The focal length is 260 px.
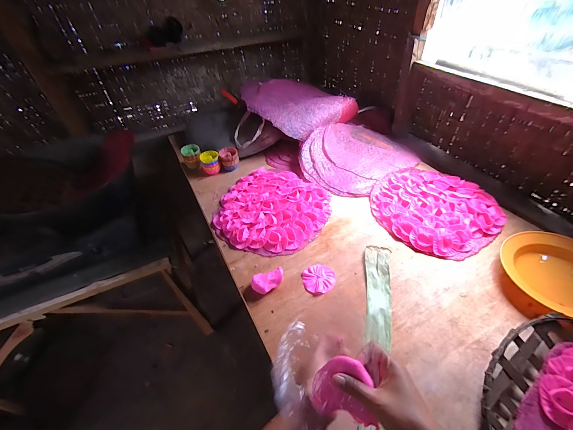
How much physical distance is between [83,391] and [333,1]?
226.9 centimetres

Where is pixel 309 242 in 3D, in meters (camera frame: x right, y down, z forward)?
(0.059, 0.072, 0.693)

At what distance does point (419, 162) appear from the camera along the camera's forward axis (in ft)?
2.928

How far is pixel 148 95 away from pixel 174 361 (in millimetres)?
1371

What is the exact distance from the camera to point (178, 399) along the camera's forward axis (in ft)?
4.127

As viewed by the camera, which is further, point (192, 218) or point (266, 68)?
point (192, 218)

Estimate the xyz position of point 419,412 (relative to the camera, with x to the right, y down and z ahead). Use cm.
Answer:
(14.7, 21.7, 29.0)

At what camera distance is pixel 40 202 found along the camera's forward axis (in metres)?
0.886

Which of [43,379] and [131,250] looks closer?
[131,250]

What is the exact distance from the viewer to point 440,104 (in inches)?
38.20

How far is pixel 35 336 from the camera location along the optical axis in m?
1.510

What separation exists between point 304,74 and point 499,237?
1316 millimetres

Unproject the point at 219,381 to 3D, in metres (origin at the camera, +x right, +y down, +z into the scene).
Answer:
(-0.313, 0.785, 1.240)

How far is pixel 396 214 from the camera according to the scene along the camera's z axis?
717mm

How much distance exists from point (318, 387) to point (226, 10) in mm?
1548

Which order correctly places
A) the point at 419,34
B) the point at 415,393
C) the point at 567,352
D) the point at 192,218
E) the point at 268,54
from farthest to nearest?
the point at 192,218 > the point at 268,54 > the point at 419,34 > the point at 567,352 > the point at 415,393

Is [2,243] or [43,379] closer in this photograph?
[2,243]

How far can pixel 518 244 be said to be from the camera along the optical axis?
62.0cm

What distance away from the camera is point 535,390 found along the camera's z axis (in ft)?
1.413

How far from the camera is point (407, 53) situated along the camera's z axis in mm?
907

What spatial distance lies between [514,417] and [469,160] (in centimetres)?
79.8

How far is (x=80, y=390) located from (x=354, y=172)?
1.660 m

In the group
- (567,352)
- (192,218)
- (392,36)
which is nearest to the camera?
(567,352)
